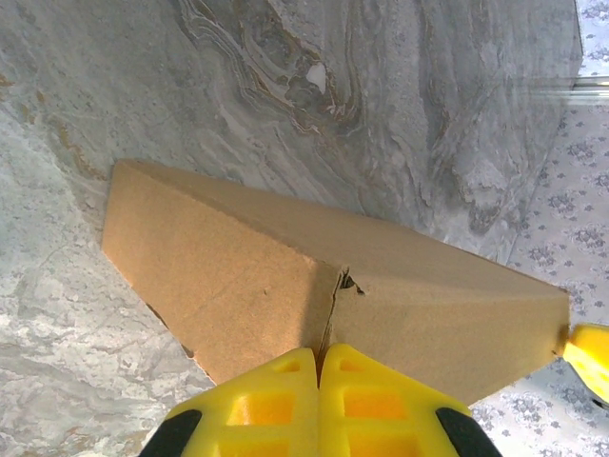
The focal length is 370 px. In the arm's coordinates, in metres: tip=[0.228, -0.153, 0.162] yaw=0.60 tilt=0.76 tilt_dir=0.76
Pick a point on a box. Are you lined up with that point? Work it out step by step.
Box: pixel (285, 275)
Going straight down, the gripper lands at: (251, 324)
Gap right in the image ~ 0.004 m
Gap up in the image ~ 0.019 m
Image right, in the arm's axes = (cos(yaw), sin(yaw)) = (cos(0.60), sin(0.60)) = (0.825, 0.565)
Image up, in the arm's axes = (-sin(yaw), cos(yaw)) = (-0.565, 0.825)
Move = gap right * image right + gap up * image up = 0.004 * (0.825, 0.565) + 0.019 * (-0.565, 0.825) = (-0.007, 0.018) m
Goal = tip + move = (0.228, -0.153) + (-0.007, 0.018) = (0.221, -0.135) m
Distance to move = sqrt((-0.007)**2 + 0.018**2) = 0.019 m
Lined up (within 0.02 m)? 0.019 < 0.02, so yes
